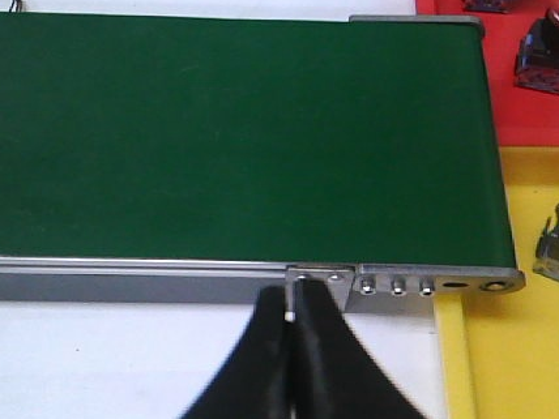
Could you estimate how far the point at (178,178) is from the camera? Tell me briefly.
324 mm.
camera to the point at (247,289) longer than camera to the point at (516,56)? Answer yes or no.
No.
Report the depth value at the point at (135,102). Tell me briefly.
Roughly 342 mm.
How far is the point at (153,406) from me, looking through this camera? Answer in a sentence.
It's 346 mm away.
What's the camera's distance to the point at (82,98)? Answer in a sentence.
I'd estimate 343 mm.
What is the distance between the camera and the point at (239,289)? Tell me briefly.
Depth: 334 mm.
I need the actual distance from the point at (178,178) to the point at (516,56), not the on-screen one. Tell me briefly.
~246 mm
